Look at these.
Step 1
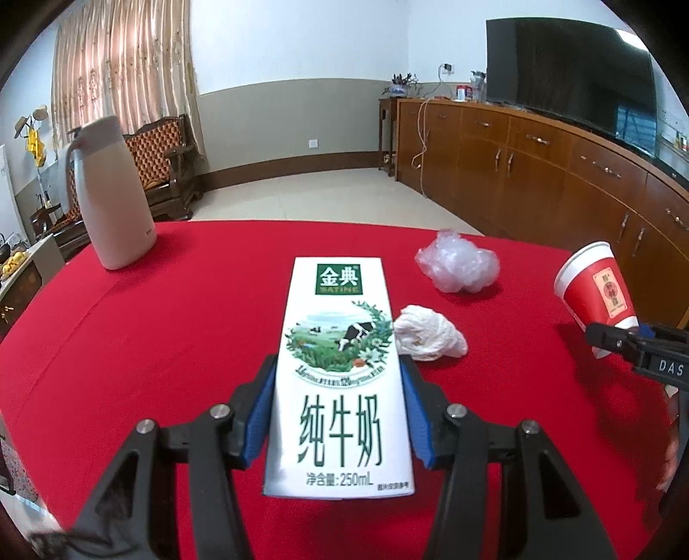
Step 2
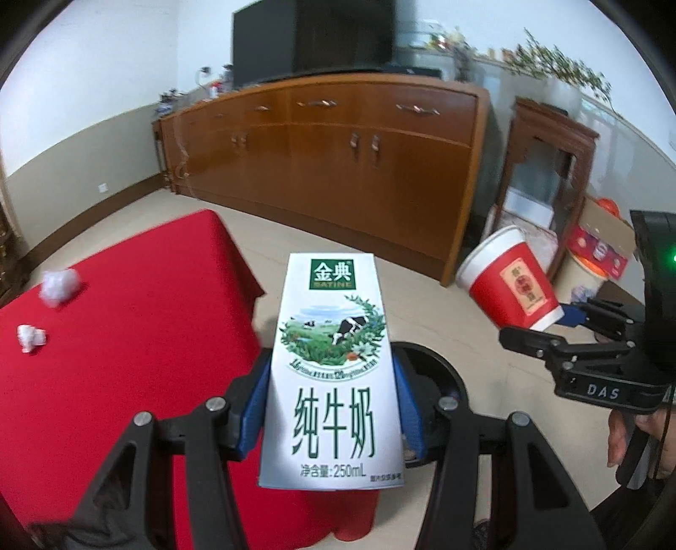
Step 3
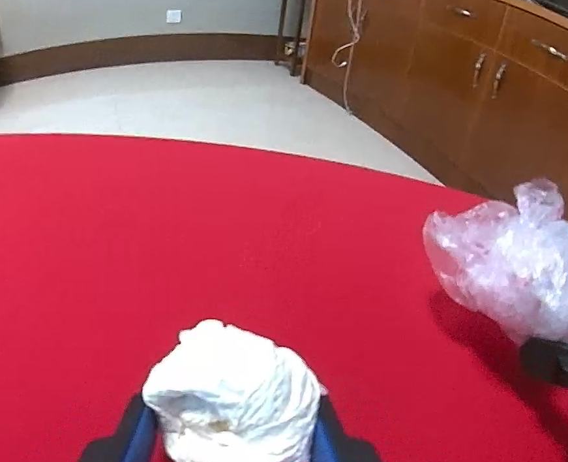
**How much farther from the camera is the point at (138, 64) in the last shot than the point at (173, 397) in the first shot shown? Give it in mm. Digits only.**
1998

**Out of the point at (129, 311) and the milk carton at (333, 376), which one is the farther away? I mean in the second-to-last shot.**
point at (129, 311)

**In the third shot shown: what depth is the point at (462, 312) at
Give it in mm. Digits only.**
200

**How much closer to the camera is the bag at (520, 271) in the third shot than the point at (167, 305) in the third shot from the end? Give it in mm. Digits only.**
133

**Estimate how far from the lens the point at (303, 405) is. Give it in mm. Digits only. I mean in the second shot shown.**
90

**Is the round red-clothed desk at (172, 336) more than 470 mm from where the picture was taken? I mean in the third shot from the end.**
No

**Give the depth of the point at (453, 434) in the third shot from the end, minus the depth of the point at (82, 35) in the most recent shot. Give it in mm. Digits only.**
-1837

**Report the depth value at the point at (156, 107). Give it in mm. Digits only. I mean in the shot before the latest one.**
1649

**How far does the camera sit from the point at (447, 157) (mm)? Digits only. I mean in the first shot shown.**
1430

